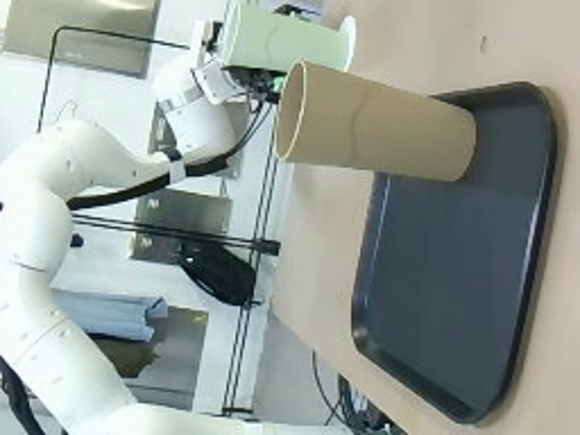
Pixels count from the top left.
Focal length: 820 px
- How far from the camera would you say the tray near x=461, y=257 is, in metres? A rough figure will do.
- ~0.68 m
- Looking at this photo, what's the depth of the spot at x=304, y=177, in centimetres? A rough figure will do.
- ~121 cm
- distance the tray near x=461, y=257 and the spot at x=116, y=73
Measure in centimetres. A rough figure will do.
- ~388 cm
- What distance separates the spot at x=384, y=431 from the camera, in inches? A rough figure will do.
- ~42 in
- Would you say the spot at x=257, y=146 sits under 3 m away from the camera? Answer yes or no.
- no
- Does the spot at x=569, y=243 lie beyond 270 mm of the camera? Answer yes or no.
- yes
